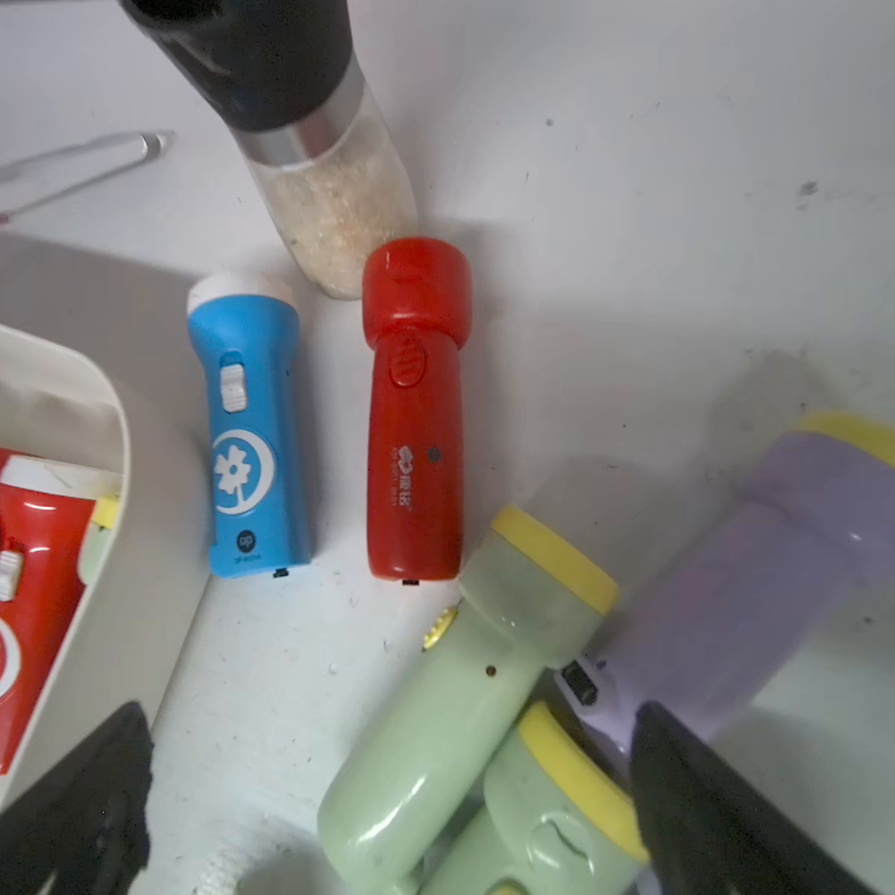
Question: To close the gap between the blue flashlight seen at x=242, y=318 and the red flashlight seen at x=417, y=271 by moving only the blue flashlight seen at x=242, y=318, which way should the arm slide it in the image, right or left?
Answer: right

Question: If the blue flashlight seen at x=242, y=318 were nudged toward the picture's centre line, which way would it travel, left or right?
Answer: right

